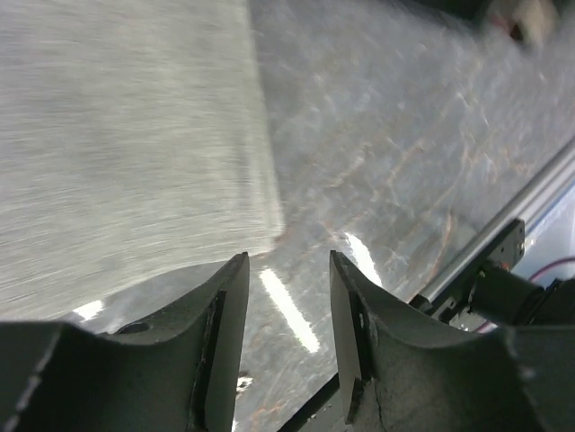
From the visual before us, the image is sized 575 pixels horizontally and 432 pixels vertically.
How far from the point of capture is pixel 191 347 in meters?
0.063

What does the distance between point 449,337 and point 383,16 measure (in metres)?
0.230

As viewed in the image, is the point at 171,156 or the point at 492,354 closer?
the point at 492,354

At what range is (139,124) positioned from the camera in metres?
0.172

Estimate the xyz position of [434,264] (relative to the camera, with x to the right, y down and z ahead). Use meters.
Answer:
(0.149, 0.049, 0.369)

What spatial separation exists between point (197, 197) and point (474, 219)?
317 millimetres

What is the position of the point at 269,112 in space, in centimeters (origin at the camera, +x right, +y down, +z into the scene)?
(-1.4, -6.2, 20.9)

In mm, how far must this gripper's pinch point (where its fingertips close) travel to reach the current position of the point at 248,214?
80

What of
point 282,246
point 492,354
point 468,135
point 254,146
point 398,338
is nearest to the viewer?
point 492,354

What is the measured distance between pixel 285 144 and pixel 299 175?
2.5 centimetres

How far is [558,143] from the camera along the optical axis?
44.7 cm

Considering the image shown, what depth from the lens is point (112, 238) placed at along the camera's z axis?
0.597 feet

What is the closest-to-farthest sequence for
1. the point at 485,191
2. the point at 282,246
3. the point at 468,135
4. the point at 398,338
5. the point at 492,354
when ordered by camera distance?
the point at 492,354 < the point at 398,338 < the point at 282,246 < the point at 468,135 < the point at 485,191

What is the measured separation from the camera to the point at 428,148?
0.988 feet

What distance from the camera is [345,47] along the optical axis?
0.223m

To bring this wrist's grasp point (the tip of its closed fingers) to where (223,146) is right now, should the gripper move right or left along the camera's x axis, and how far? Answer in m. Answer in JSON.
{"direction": "left", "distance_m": 0.038}

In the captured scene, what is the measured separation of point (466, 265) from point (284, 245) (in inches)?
10.24

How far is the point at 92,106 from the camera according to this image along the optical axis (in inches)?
6.24

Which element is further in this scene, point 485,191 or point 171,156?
point 485,191

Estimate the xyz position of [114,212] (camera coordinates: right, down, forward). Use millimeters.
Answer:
(-91, -2, 178)

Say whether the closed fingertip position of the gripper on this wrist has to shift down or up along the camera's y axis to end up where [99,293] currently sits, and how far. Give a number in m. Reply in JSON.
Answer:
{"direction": "down", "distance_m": 0.022}

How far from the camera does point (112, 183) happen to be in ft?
0.568

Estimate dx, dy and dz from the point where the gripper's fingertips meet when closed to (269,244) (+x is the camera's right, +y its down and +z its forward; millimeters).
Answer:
(-14, -1, 89)

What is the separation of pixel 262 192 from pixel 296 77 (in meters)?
0.072

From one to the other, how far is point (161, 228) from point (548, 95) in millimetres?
435

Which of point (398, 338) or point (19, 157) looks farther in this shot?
point (19, 157)

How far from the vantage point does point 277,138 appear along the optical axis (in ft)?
0.712
